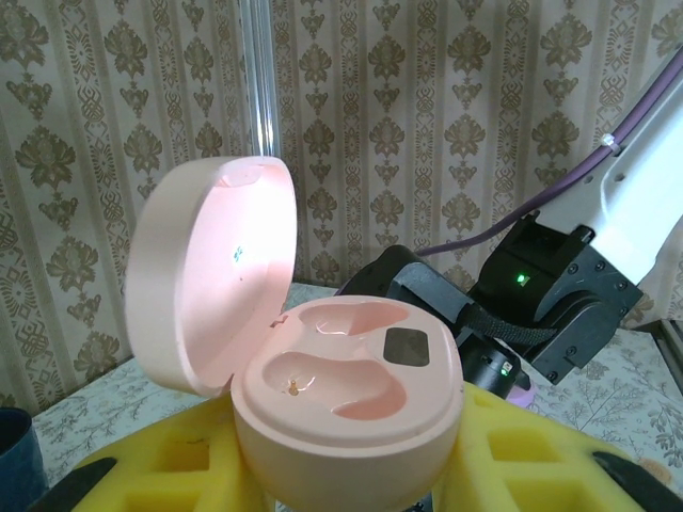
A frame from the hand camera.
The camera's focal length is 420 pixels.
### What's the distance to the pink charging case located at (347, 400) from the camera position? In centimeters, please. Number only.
6.5

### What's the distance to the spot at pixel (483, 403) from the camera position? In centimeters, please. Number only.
7.4

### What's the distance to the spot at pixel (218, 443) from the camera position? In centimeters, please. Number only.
6.4

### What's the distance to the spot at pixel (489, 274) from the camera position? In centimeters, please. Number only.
28.6

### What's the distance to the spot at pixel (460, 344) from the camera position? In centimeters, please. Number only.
25.7

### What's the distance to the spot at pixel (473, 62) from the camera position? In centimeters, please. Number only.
67.7

